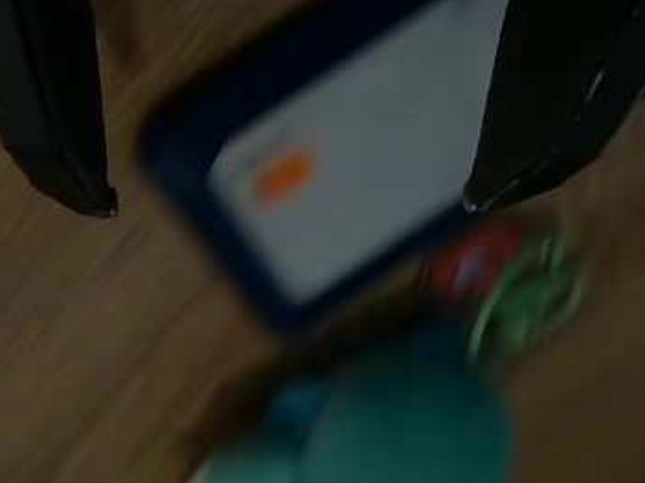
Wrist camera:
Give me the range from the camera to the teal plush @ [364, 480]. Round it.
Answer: 19 cm
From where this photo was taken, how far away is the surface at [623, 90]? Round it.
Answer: 8 cm
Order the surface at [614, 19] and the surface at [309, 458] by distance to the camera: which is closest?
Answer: the surface at [614, 19]
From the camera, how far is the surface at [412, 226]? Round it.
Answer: 18 cm
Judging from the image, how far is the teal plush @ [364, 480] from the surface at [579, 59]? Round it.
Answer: 14 cm
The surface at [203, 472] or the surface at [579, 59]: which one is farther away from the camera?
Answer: the surface at [203, 472]
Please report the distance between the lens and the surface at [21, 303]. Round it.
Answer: 15 cm
